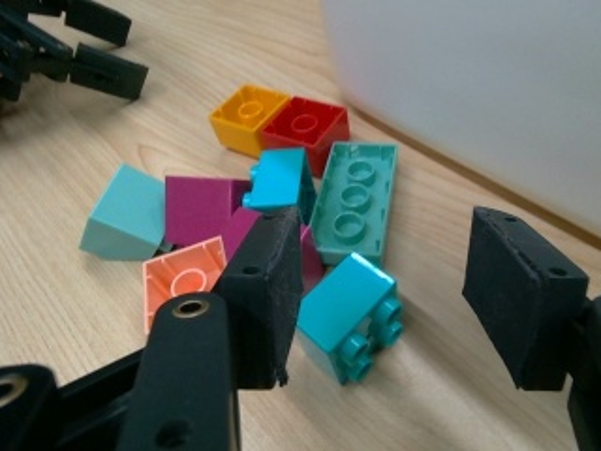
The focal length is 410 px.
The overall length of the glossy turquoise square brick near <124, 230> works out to 4.0 centimeters.
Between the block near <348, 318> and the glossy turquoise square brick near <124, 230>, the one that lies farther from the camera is the glossy turquoise square brick.
